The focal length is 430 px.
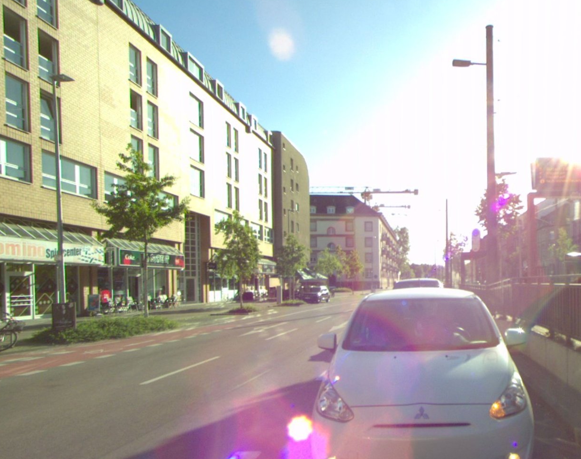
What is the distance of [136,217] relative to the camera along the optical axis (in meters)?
20.9

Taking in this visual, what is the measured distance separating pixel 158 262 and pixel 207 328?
1177 centimetres

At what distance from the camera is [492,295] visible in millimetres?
11103

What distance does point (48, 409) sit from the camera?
7.38m

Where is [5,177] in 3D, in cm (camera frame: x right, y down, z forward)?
(-1121, -190, 2308)

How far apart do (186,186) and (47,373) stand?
85.1ft

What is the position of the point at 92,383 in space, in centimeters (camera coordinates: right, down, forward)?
(-350, 295, 925)

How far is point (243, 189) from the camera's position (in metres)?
46.0

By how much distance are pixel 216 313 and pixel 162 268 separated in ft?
18.5

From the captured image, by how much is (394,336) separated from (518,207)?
14181 millimetres

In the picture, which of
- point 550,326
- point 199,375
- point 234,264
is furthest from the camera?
point 234,264

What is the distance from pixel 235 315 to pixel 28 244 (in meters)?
9.97

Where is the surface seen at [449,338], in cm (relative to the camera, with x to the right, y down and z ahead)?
(163, 112, 413)

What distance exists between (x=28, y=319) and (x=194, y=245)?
16.6m

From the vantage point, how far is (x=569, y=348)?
477 cm

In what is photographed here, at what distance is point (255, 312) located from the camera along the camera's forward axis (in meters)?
28.7

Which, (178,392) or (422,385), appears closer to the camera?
(422,385)

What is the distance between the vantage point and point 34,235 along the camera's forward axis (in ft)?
79.0

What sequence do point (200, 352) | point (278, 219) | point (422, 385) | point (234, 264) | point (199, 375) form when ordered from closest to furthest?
point (422, 385) < point (199, 375) < point (200, 352) < point (234, 264) < point (278, 219)

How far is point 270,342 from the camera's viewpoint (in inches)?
531

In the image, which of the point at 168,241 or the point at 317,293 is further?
the point at 317,293

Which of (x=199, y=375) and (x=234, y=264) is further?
(x=234, y=264)

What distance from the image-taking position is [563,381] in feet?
15.4
